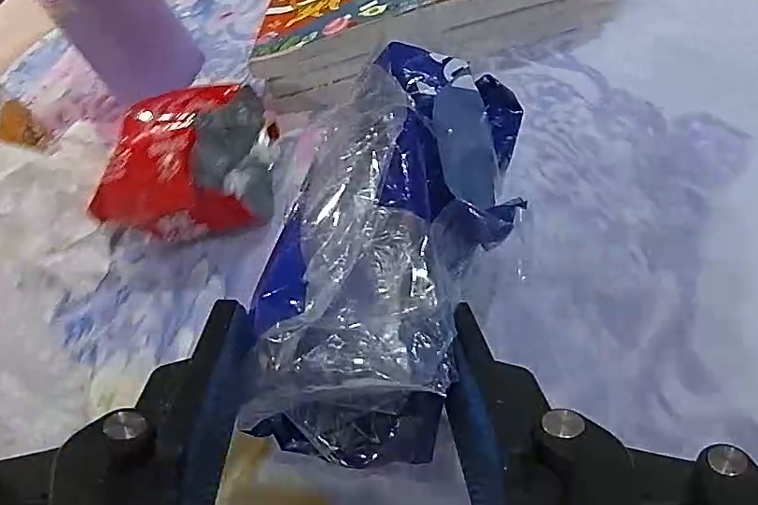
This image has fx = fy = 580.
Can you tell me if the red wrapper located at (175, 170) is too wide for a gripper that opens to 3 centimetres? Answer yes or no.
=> Yes.
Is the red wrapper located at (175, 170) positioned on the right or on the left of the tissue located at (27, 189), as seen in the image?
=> right
